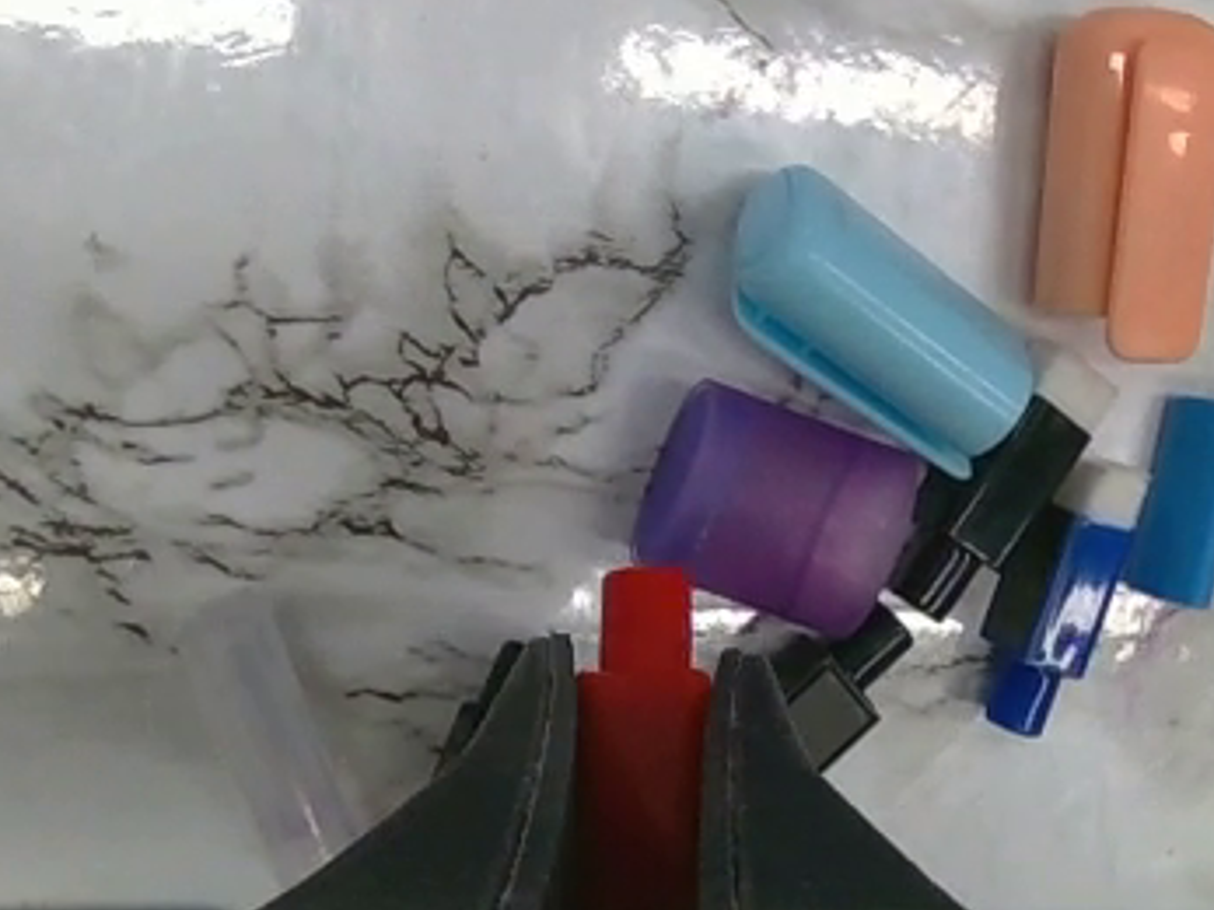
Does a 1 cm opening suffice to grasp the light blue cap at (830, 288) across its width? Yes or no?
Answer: No.
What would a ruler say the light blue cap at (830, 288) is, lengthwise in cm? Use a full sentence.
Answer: Taking its longest dimension, the light blue cap at (830, 288) measures about 4.2 cm.
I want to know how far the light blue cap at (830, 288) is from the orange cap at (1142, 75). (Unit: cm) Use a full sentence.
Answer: A string stretched from the light blue cap at (830, 288) to the orange cap at (1142, 75) would measure 5.0 cm.
